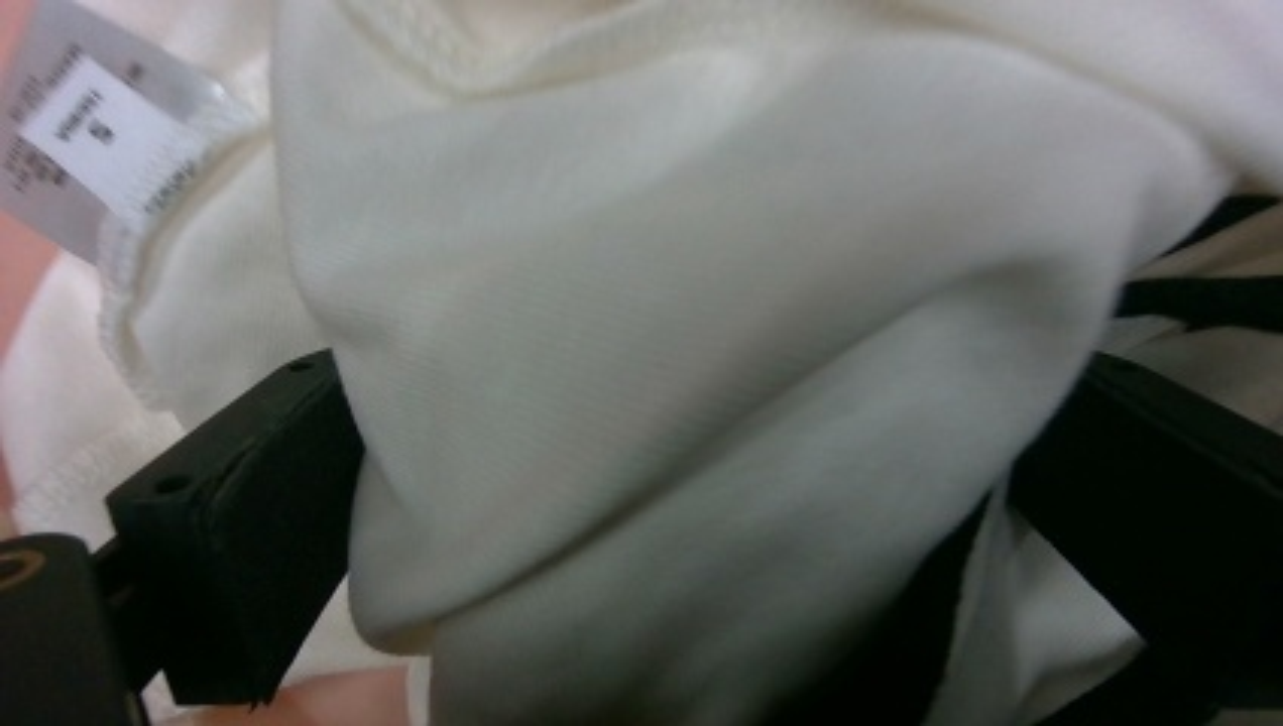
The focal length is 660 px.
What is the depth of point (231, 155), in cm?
8.5
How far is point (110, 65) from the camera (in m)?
0.09
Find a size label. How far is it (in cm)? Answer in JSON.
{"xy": [110, 137], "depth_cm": 8.6}
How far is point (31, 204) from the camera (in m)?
0.09
